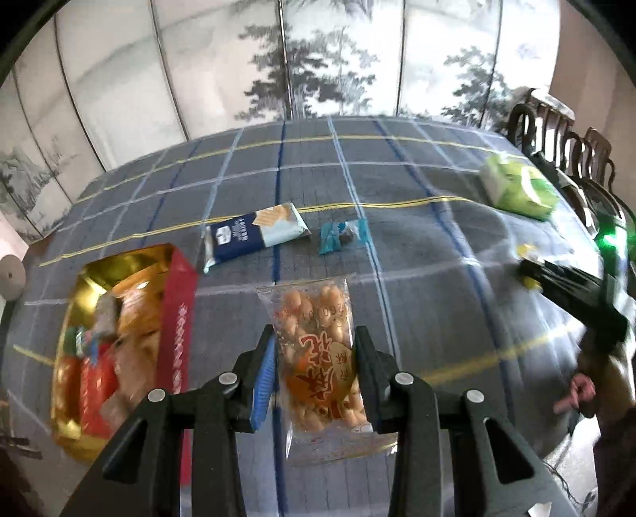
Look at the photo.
- the depth at point (291, 397)?
- Approximately 10.2 cm
- the depth at point (215, 277)?
- Approximately 25.3 cm
- the depth at point (332, 365)?
- Approximately 10.3 cm
- the depth at point (478, 256)?
- Approximately 24.9 cm
- the depth at point (412, 187)?
- Approximately 32.9 cm
- the depth at point (213, 276)?
- Approximately 25.5 cm
- How much is the distance from point (332, 365) to point (478, 256)?
- Approximately 24.5 cm
- Depth of point (136, 400) from the viewer?
- Approximately 15.4 cm
